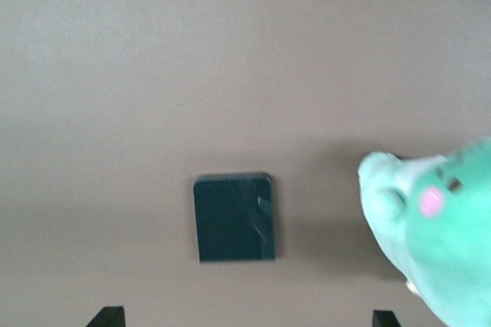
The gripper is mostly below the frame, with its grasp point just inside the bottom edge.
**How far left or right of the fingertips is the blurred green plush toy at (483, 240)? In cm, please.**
right 12.0

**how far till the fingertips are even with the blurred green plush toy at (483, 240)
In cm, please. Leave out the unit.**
5.9

